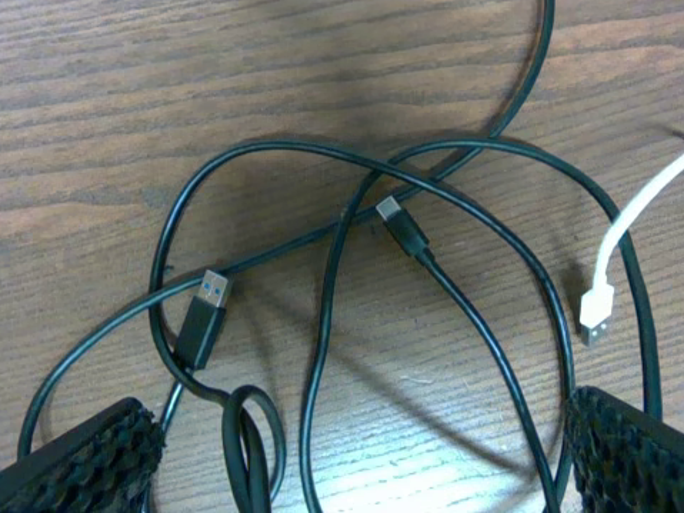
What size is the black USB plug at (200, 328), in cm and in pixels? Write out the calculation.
Real size ≈ 3.9 cm
Endpoints: (186, 367), (221, 275)
Size in the image = sqrt((221 - 186)^2 + (367 - 275)^2) = 98 px
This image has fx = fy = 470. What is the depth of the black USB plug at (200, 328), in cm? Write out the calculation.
Distance from the camera = focal length * real size / size in the image = 470 * 3.9 / 98 = 18.7 cm
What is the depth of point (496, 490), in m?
0.19
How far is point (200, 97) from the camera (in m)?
0.21
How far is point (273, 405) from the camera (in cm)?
19.0
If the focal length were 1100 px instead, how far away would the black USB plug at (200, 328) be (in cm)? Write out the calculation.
Distance from the camera = focal length * real size / size in the image = 1100 * 3.9 / 98 = 43.8 cm
